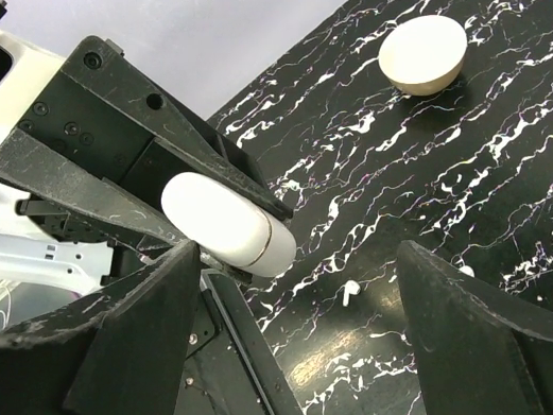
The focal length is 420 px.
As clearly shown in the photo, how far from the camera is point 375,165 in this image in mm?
573

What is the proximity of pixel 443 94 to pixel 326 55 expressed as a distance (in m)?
0.22

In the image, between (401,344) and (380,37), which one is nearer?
(401,344)

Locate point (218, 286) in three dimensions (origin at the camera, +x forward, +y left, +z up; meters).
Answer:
(0.620, 0.085, -0.115)

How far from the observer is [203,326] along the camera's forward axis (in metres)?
0.59

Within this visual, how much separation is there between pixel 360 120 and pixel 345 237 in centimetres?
18.4

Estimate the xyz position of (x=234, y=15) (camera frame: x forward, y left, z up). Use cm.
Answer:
(70.0, 7.2, 32.7)

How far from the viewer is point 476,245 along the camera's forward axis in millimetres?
471

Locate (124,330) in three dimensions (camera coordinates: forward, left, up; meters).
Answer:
(0.088, 0.031, -0.025)

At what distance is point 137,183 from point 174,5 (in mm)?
536

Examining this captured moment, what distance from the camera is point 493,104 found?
20.72 inches

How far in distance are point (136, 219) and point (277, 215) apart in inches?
2.36

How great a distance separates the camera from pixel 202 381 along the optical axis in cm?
56.6

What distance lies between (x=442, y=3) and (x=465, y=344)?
68.3cm

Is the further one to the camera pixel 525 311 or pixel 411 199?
pixel 411 199

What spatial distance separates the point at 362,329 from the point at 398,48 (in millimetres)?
384

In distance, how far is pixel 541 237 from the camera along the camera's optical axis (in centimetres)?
44.2

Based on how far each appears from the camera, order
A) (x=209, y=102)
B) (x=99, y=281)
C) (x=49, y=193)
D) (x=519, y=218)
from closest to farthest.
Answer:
(x=49, y=193) → (x=519, y=218) → (x=99, y=281) → (x=209, y=102)

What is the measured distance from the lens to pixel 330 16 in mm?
732

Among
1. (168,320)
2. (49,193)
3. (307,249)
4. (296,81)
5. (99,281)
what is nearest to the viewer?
(168,320)

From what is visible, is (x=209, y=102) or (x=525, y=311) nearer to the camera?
(x=525, y=311)

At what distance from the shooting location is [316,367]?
506 mm

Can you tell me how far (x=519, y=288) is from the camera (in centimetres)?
43.4
